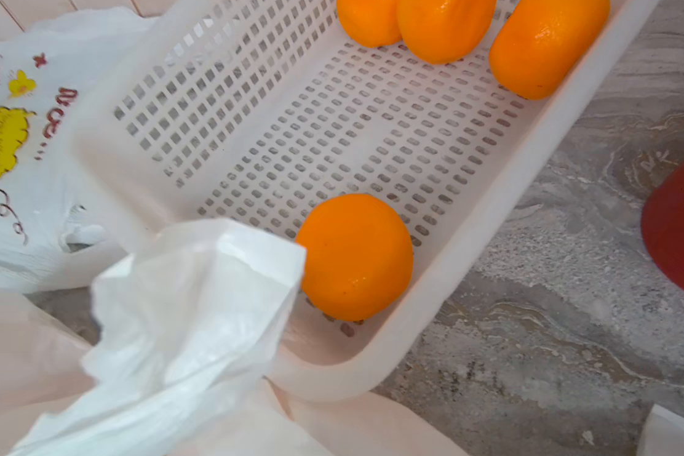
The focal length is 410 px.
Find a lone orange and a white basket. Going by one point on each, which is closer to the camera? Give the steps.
Lone orange: at (353, 256), depth ≈ 23.8 cm
White basket: at (318, 122), depth ≈ 35.3 cm
Comparison: 23.8 < 35.3
Answer: lone orange
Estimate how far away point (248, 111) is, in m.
0.36
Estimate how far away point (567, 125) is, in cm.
18.9
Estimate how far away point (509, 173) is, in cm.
18.5
